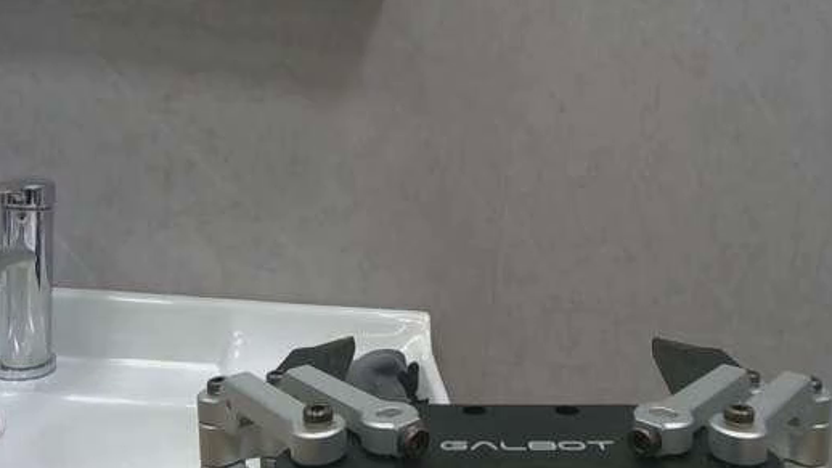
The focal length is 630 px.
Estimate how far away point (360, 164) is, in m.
0.724
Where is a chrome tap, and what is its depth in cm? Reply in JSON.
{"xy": [23, 258], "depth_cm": 57.8}
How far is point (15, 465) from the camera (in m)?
0.553
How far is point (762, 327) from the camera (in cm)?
84.2
